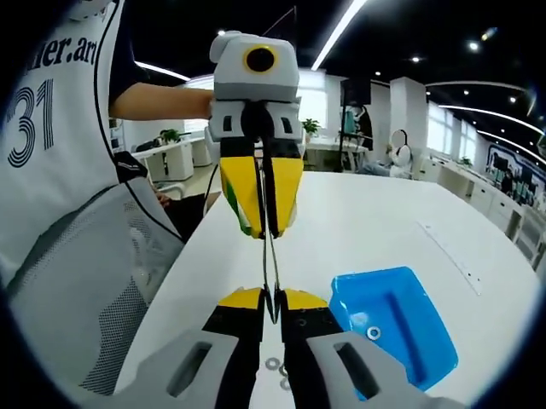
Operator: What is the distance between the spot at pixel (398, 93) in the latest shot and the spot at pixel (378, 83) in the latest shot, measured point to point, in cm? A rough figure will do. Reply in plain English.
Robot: Roughly 73 centimeters in a straight line.
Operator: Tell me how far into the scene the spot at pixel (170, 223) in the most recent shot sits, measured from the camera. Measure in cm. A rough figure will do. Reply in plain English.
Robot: 30 centimeters, roughly.
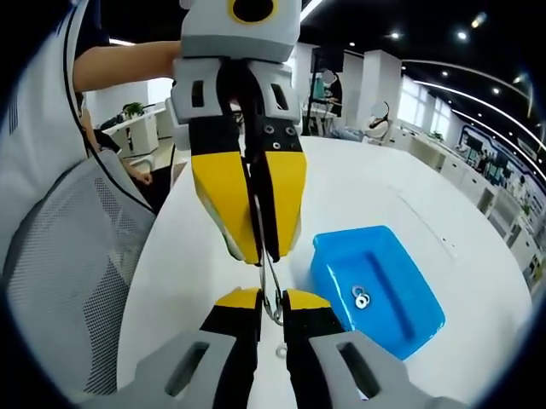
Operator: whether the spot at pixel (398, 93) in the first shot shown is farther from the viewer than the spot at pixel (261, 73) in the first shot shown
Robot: Yes
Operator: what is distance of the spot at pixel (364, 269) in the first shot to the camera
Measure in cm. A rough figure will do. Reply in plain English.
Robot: Roughly 26 centimeters from the viewpoint.
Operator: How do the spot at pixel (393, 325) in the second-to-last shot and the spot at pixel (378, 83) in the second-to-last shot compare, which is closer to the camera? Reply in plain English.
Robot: The spot at pixel (393, 325) in the second-to-last shot is the nearer one.
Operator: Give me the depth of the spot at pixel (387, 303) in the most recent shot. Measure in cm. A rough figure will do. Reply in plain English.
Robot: The spot at pixel (387, 303) in the most recent shot sits about 18 centimeters away.
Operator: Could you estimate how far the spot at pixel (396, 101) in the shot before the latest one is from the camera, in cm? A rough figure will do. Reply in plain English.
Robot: It's roughly 286 centimeters from the lens.
